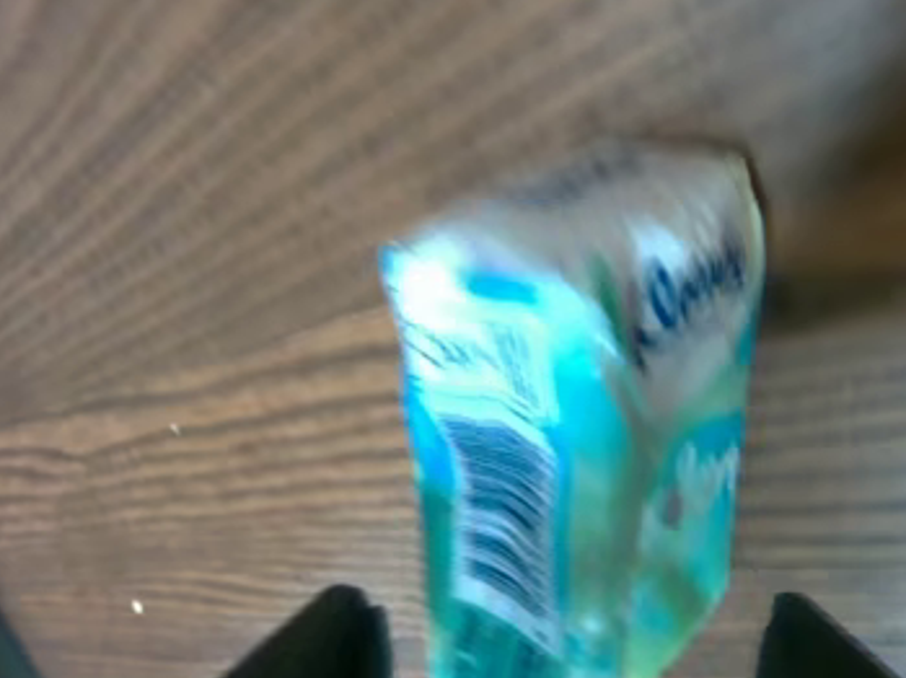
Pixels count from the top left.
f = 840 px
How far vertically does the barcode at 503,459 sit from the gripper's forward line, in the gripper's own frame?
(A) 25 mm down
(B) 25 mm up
B
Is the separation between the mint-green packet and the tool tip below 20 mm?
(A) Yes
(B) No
B
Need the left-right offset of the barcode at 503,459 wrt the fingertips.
5 mm left
